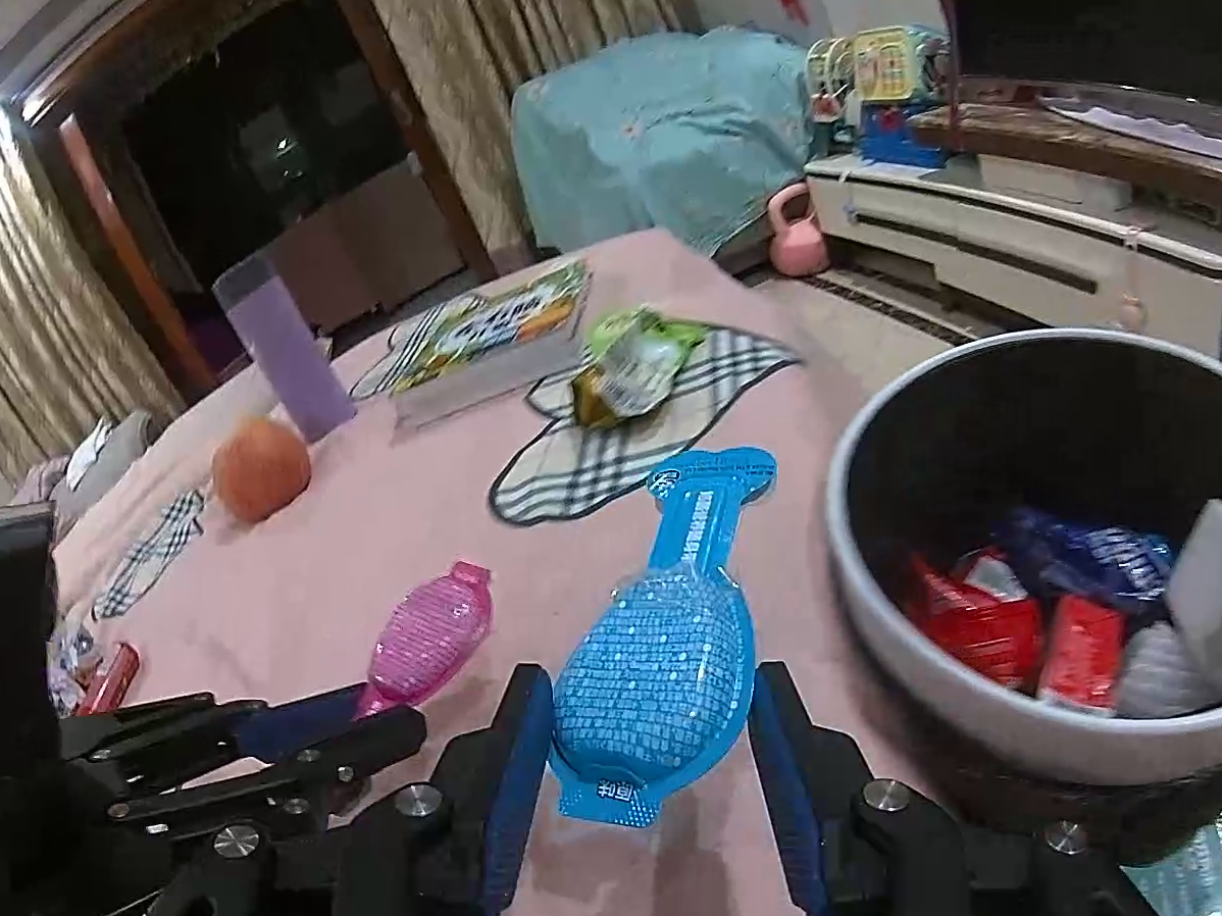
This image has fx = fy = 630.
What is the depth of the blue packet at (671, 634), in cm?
13.0
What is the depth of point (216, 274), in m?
2.989
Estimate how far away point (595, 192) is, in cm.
165.8
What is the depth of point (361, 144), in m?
2.920
